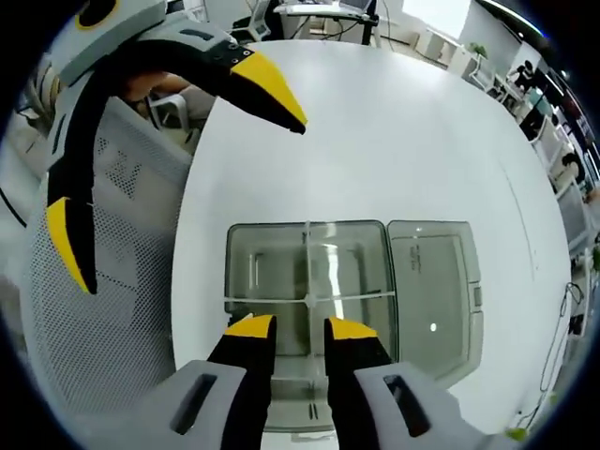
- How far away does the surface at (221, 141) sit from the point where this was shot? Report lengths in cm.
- 22.8 cm
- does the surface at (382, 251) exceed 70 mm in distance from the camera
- Yep
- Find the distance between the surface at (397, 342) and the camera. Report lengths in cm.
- 11.3 cm
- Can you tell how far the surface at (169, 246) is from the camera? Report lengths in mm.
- 196 mm
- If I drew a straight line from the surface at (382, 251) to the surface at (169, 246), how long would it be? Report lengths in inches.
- 8.8 in
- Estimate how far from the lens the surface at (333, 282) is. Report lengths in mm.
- 167 mm
